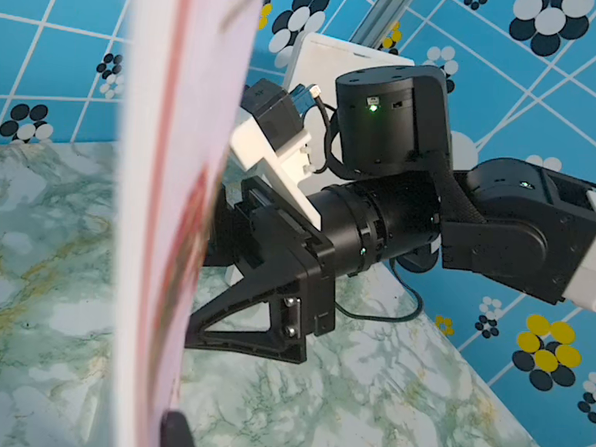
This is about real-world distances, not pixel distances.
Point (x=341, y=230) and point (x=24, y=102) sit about 421 mm from each other.
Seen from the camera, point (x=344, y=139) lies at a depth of 385 mm.
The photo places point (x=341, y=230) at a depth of 373 mm.
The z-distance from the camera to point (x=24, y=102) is 557 mm.
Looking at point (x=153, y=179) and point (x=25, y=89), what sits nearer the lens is point (x=153, y=179).
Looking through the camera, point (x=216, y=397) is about 559 mm away.
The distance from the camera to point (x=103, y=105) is 653 mm.
